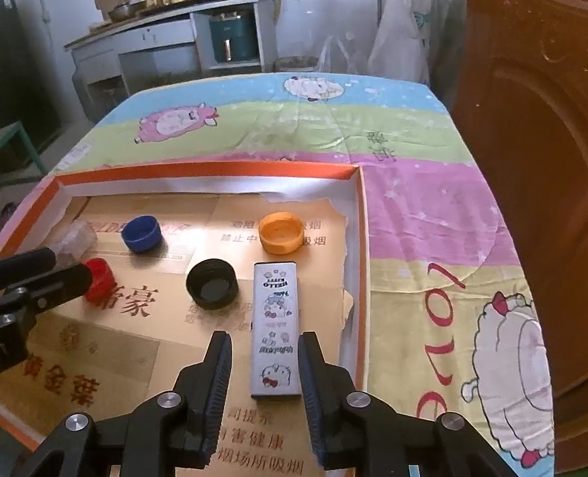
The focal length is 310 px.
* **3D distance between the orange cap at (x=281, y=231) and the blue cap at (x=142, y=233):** 106 mm
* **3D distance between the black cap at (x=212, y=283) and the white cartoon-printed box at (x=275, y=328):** 51 mm
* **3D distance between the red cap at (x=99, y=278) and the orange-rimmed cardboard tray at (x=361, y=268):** 169 mm
